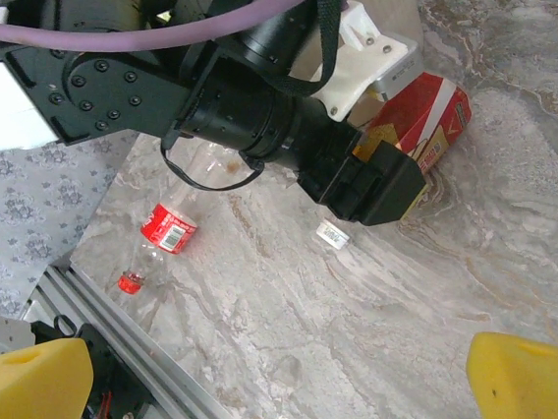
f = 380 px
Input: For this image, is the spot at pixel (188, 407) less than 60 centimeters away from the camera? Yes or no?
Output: yes
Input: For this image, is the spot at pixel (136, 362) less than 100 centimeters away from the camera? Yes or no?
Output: yes
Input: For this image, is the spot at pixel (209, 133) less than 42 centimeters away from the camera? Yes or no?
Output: yes
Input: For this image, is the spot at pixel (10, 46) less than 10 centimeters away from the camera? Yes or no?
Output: no
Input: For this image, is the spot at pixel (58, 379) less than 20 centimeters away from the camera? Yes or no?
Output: yes
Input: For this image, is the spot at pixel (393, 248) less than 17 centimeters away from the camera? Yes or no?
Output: no
